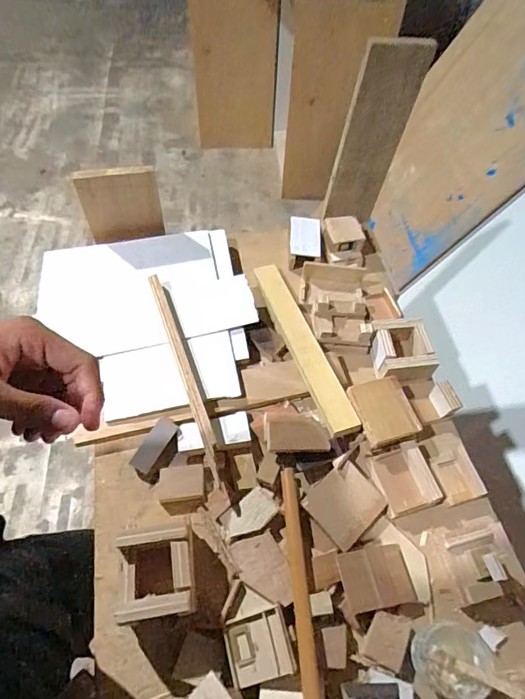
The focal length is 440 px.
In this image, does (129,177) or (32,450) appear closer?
(129,177)

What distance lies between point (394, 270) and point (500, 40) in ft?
2.32

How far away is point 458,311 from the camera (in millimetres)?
1290

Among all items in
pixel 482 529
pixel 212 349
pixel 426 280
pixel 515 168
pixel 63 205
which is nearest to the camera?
pixel 482 529

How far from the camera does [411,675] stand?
486 mm

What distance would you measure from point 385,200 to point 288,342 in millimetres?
1130

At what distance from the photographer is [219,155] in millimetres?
2067

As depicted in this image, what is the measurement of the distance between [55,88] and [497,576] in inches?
110.20

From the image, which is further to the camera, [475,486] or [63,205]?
[63,205]

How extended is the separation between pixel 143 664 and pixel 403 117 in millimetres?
843

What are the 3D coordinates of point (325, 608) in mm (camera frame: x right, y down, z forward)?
(72, 296, 499)

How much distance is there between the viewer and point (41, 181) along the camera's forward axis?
2039 mm

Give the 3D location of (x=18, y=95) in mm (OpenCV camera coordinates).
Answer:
(-1262, -1314, 2259)

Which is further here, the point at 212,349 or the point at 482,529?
the point at 212,349

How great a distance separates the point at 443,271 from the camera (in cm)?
135.3

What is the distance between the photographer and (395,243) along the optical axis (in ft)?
5.02

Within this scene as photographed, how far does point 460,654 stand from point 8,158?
255.4 centimetres

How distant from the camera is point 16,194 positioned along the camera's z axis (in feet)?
6.63

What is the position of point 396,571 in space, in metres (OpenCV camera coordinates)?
(0.164, 0.271, 0.533)

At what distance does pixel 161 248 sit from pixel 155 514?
0.45 metres

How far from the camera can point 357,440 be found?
2.056 ft

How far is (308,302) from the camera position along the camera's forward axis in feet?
2.47

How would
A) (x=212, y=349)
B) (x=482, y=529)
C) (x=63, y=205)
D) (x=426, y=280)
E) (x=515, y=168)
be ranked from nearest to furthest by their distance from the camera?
(x=482, y=529), (x=212, y=349), (x=515, y=168), (x=426, y=280), (x=63, y=205)
